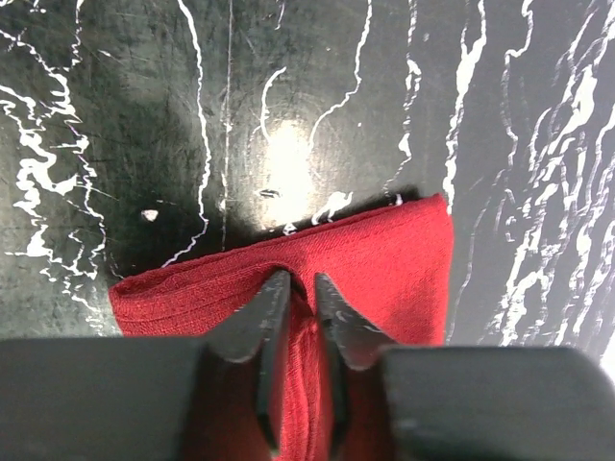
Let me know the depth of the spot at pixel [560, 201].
288 millimeters

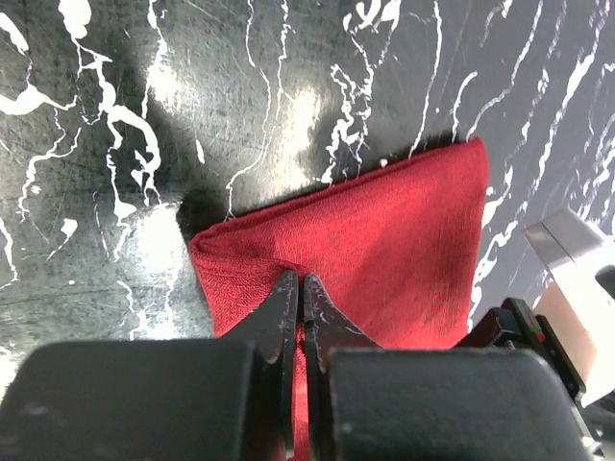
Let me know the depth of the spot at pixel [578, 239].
154 millimeters

